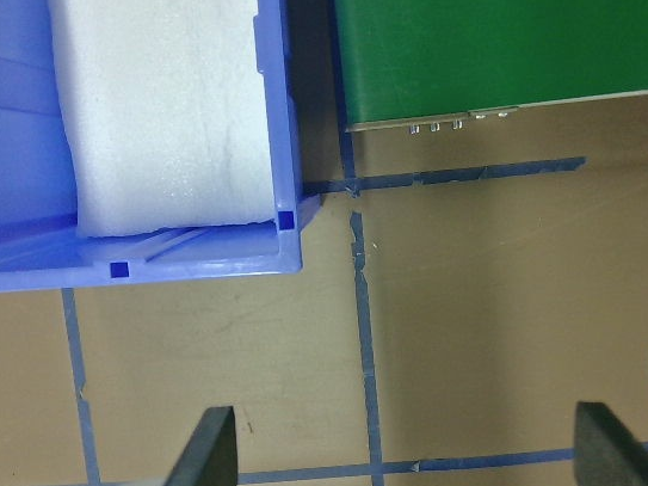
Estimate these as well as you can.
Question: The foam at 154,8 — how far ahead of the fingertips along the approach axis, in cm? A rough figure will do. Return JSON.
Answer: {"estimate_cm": 26}

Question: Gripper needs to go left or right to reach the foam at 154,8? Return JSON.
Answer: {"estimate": "left"}

